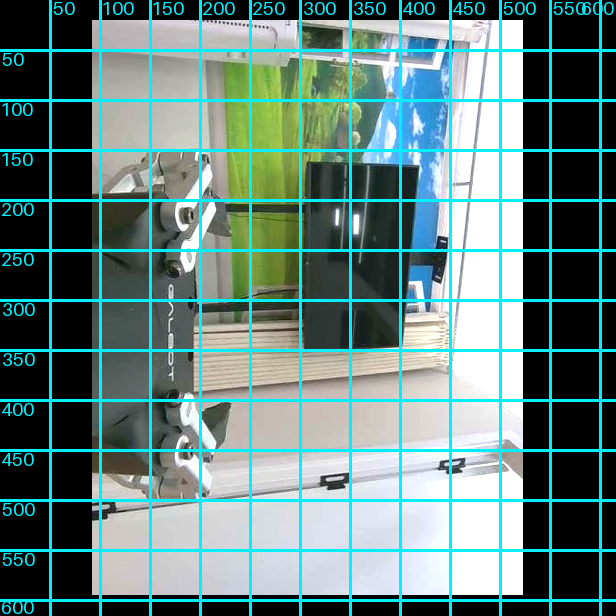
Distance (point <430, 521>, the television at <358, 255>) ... 133 cm
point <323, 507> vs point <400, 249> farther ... point <400, 249>
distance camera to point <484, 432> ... 161 cm
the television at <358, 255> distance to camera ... 179 cm
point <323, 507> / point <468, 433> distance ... 74 cm
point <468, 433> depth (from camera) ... 161 cm
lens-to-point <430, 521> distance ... 164 cm
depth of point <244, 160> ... 183 cm
